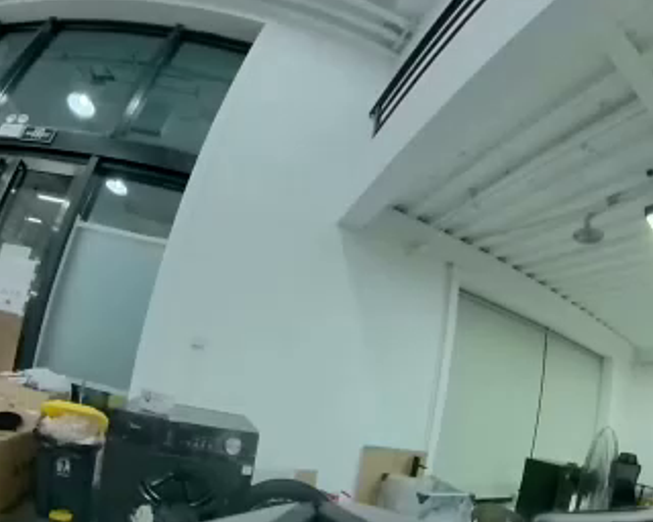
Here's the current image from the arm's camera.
nearer the camera? the machine near (176, 461) or the spot at (117, 213)
Answer:
The machine near (176, 461)
Estimate the distance that separates the machine near (176, 461) and the spot at (274, 331).
Answer:
1.20 m
Now find how far the spot at (480, 172) is from the spot at (270, 200).
Answer:
1.49 m
Determine the distance from the spot at (143, 204) to the spot at (117, 213).
Answer:
0.23 m
What depth does the camera see the spot at (270, 200) at?
Answer:
2.35 m
